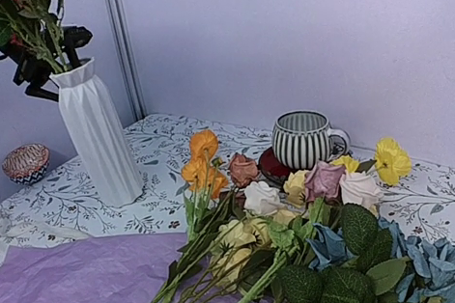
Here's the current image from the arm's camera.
Which side of centre would the white vase at (89, 112) appear on in a copy of this photo wrongly mirrored left-to-right twice, left or right?
Left.
If a robot asked for the leftmost of the orange flower at (205, 143) and the white vase at (89, 112) picked the orange flower at (205, 143), did it make a mistake?
Yes.
Which side of centre would the small red-patterned bowl at (24, 165) appear on in a copy of this photo wrongly mirrored left-to-right twice, left or right?
Left.
Suppose the grey striped mug at (301, 133) is to be moved into the orange flower at (205, 143)'s column of the photo. Is the needed shift toward the left?
Yes.
